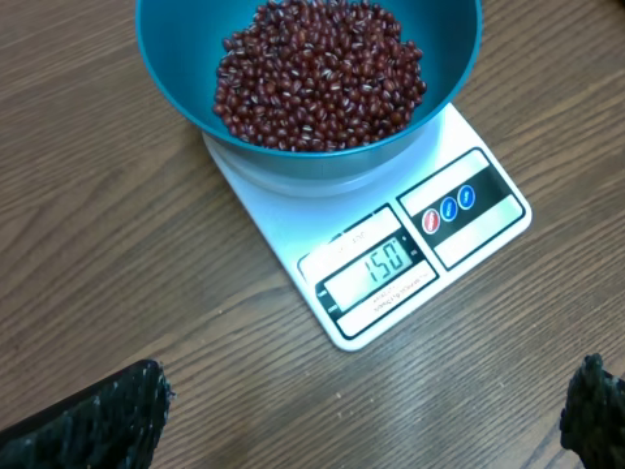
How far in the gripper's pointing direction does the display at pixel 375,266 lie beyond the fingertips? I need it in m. 0.149 meters along the approach axis.
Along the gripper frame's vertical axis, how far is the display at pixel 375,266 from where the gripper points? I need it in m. Move the gripper 0.055 meters down.
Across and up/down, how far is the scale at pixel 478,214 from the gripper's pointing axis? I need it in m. Move the gripper 0.067 meters to the right and 0.033 meters down.
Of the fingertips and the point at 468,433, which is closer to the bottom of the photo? The point at 468,433 is nearer the bottom of the photo than the fingertips.
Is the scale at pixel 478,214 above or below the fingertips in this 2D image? The scale at pixel 478,214 appears above the fingertips in the 2D image.
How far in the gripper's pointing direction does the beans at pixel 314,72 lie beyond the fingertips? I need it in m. 0.185 meters along the approach axis.
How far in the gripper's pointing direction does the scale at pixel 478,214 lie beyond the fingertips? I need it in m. 0.177 meters along the approach axis.
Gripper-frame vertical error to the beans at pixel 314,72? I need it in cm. The up/down move of the end effector in its own frame that lines it up with the beans at pixel 314,72 is 5.0 centimeters up.
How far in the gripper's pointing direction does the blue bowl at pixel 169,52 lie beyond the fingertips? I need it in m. 0.160 meters along the approach axis.
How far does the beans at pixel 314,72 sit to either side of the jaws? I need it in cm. Just about 3.3 centimeters to the left.
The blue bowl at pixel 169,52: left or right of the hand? Left!
